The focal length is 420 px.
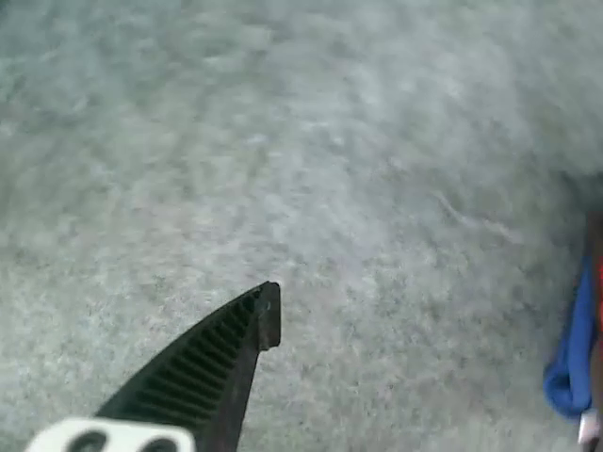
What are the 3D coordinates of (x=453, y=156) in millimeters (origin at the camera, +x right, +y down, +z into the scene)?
(63, -31, 187)

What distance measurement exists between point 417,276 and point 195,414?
0.144 metres

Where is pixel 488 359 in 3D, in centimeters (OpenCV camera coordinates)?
(9.3, 6.9, 22.2)

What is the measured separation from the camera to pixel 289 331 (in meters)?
0.211

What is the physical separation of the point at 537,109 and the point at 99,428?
0.632 feet

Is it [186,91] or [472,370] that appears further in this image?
[472,370]

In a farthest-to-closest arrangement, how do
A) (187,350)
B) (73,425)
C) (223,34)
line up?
(223,34) → (187,350) → (73,425)

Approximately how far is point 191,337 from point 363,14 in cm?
13.7

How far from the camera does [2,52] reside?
6.44 inches

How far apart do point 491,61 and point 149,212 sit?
15.8cm

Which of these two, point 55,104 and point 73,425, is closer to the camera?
point 73,425

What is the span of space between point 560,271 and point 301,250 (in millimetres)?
127

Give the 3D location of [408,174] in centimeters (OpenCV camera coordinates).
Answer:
(4.4, -2.3, 18.9)

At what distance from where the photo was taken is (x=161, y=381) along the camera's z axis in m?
0.088

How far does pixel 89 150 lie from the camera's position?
0.582 feet

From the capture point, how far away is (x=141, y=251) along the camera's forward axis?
0.193 m

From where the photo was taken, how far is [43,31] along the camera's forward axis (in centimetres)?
16.2

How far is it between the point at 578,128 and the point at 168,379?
7.54 inches

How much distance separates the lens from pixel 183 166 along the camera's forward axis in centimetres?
18.2

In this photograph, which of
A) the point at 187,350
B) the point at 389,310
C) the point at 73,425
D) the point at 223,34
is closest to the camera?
the point at 73,425

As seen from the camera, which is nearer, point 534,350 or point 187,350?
point 187,350

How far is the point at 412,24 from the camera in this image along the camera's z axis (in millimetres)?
170

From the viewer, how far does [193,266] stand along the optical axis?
7.75 inches
